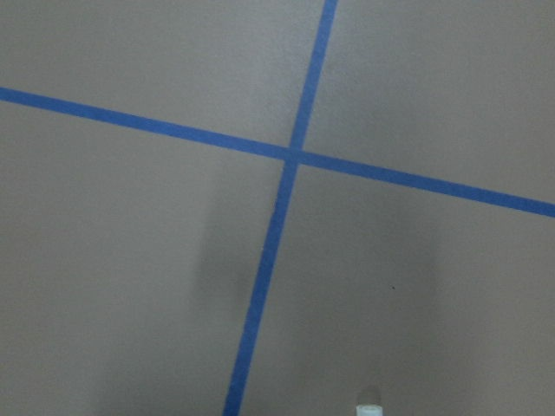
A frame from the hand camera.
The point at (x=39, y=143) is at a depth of 11 in.
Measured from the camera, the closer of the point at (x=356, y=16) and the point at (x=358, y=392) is the point at (x=358, y=392).
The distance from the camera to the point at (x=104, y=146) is 11 in.
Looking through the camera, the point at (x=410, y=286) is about 11 in away.
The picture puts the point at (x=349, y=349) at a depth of 10 in.
